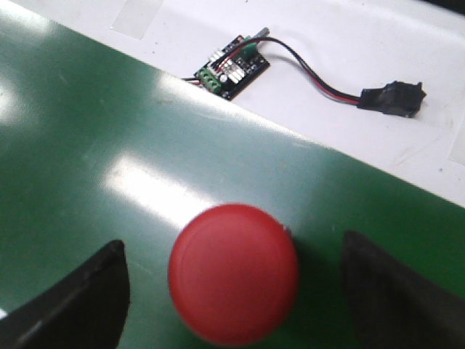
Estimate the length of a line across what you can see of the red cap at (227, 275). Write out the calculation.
Real span ≈ 3.9 cm
Endpoints: (168, 275), (298, 275)
Span in the image = 298 - 168 = 130 px
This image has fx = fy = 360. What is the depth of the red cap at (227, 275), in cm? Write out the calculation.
Distance from the camera = focal length · real span / span in the image = 360 · 3.9 / 130 = 10.8 cm
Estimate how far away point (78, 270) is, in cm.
9.3
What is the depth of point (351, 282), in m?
0.106
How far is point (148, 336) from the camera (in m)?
0.170
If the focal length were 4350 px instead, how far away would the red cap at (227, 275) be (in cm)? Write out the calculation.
Distance from the camera = focal length · real span / span in the image = 4350 · 3.9 / 130 = 130.5 cm
